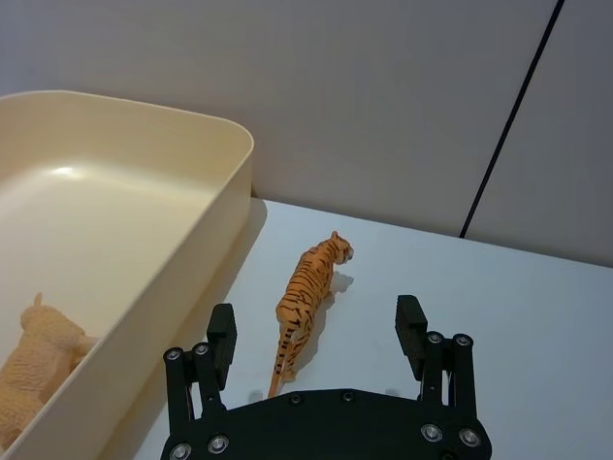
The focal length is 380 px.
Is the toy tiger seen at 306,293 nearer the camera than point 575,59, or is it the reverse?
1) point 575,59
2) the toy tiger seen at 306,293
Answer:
2
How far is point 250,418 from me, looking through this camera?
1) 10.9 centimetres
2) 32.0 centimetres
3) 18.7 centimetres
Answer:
1
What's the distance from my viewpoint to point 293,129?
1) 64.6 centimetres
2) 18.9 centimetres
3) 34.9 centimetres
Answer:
3
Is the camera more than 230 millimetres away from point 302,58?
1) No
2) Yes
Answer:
2
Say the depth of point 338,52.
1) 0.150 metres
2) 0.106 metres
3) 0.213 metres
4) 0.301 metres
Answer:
4
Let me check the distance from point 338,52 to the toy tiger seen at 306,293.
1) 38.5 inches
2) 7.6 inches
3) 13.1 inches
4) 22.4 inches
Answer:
2
